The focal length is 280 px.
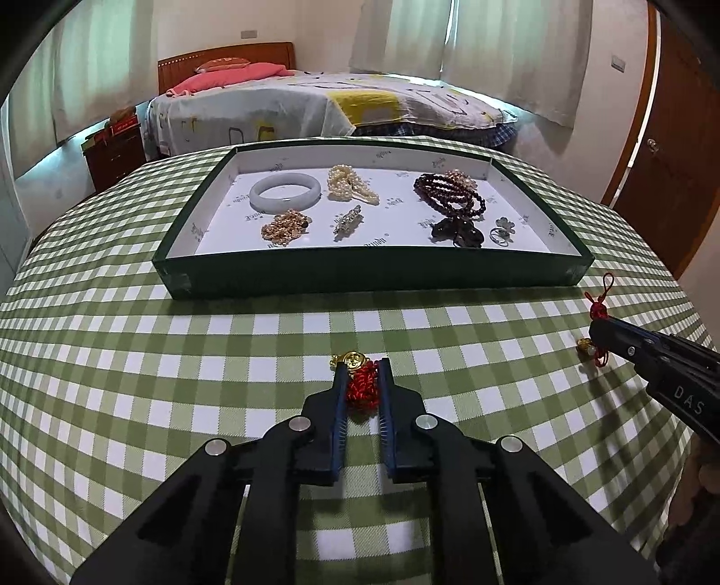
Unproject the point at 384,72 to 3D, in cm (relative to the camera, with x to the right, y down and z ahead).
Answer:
(14.5, -165.1, 148.6)

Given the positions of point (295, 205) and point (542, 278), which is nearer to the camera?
point (542, 278)

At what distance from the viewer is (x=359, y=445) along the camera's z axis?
112mm

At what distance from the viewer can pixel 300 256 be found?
142 millimetres

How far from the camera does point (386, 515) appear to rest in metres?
0.090

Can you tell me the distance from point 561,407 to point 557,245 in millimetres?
169

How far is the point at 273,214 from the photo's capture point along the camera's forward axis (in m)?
0.223

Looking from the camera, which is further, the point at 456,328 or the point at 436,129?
the point at 436,129

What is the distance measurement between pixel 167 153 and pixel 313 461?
1935 millimetres

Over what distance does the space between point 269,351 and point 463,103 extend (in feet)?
4.562

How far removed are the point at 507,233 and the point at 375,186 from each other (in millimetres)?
143

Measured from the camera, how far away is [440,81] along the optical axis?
135.9 cm

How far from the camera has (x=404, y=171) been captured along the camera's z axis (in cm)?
31.1

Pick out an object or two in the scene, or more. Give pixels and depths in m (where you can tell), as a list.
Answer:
- green-and-white checked tablecloth [179,369]: 0.124 m
- gold charm [353,362]
- small rhinestone brooch [346,219]: 0.213 m
- dark carved pendant [456,231]: 0.214 m
- pale jade bangle [284,193]

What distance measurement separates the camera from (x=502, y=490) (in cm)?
5.3

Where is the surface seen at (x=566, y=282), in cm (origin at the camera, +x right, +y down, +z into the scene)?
(18.0, -1.6, 19.7)

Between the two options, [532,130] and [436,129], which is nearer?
[436,129]

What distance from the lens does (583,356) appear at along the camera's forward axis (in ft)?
0.498
